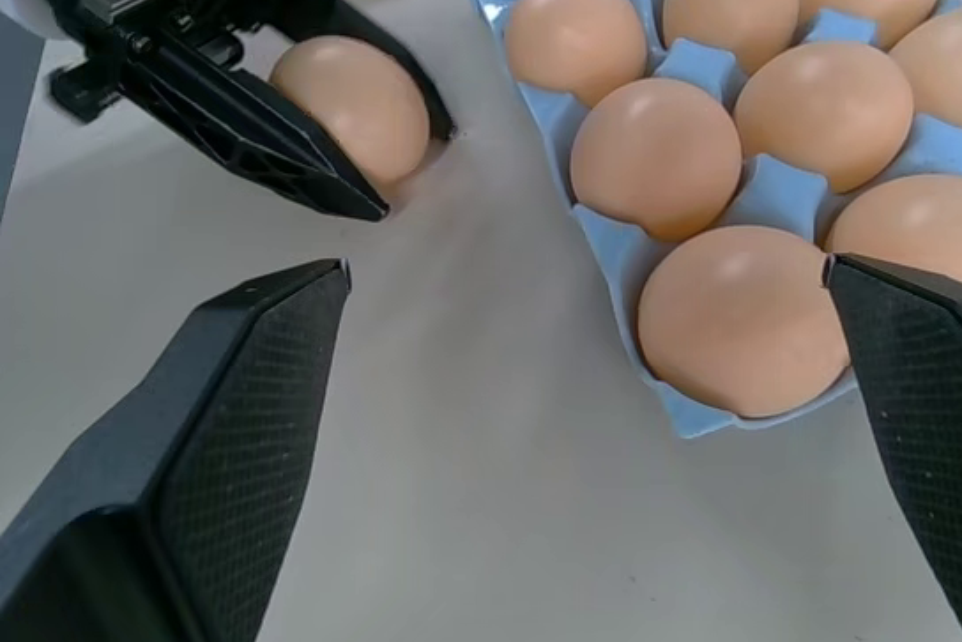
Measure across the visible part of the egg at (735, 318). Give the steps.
Physical span: about 4.0 cm
Edges: (713, 230), (761, 417)
Span in pixels = sqrt((761 - 713)^2 + (417 - 230)^2) = 193 px
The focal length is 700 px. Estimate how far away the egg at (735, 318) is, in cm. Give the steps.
Depth = focal length * physical span / span in pixels = 700 * 4.0 / 193 = 14.5 cm
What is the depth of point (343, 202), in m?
0.189
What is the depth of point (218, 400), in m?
0.064
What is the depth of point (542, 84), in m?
0.199
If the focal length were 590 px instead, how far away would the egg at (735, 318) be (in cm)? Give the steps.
Depth = focal length * physical span / span in pixels = 590 * 4.0 / 193 = 12.2 cm
